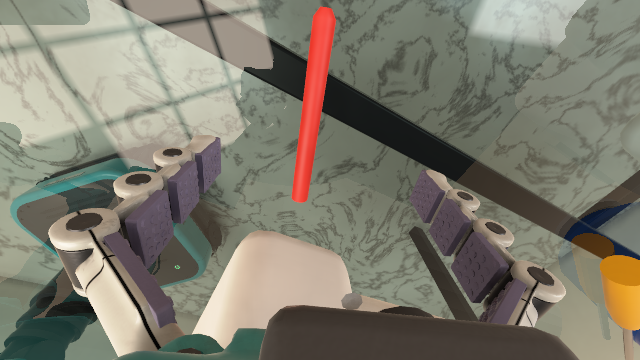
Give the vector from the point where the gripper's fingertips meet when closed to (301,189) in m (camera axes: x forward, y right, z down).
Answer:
(0.083, -0.018, 0.015)

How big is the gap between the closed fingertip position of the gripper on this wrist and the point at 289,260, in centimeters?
12.4

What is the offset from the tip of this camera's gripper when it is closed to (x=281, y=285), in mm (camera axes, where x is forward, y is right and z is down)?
(62, -33, 94)

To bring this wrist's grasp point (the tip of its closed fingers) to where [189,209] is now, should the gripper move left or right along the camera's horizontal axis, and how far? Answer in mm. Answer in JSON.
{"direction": "left", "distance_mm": 59}

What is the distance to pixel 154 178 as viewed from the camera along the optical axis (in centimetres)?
9.4

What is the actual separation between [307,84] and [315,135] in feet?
0.133

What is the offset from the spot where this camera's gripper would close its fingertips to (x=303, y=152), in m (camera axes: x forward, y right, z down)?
(0.064, -0.015, -0.018)

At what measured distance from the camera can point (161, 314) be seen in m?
0.056

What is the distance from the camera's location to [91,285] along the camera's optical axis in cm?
6.4

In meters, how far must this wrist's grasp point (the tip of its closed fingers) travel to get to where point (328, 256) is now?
0.149

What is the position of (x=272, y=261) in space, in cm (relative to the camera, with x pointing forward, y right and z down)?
(22.7, -4.3, 7.3)

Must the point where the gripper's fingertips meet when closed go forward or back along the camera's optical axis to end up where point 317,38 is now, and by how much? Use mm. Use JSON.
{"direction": "forward", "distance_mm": 21}

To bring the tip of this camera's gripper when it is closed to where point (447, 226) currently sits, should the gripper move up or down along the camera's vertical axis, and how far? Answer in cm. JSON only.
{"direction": "down", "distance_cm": 2.8}

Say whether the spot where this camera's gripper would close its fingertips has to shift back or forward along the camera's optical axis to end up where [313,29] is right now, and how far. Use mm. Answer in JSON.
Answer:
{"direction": "forward", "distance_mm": 21}

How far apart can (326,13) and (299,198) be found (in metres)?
0.148

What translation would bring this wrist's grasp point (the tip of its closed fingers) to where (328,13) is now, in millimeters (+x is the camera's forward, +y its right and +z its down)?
(15, 5, -103)

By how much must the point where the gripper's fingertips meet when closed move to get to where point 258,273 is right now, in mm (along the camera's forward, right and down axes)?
(63, -53, 85)

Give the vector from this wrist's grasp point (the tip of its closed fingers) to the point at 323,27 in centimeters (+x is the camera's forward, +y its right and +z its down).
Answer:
(1.7, 0.1, -9.5)

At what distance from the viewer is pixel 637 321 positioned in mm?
371
